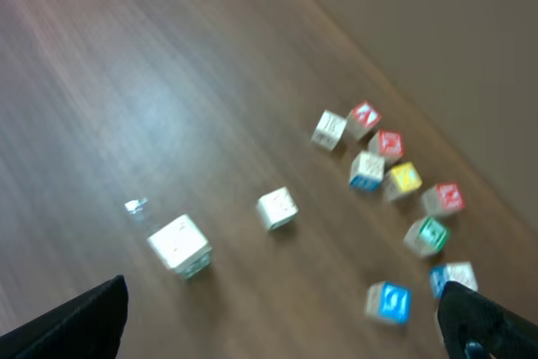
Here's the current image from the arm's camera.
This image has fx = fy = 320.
Estimate the left/right move needed to align the gripper with the pale wooden cube at (277, 207). Answer in inches. Answer in JSON. Positive means right.
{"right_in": -0.3}
Estimate depth: the pale wooden cube at (277, 207). Answer in inches. Answer in JSON.
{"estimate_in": 12.9}
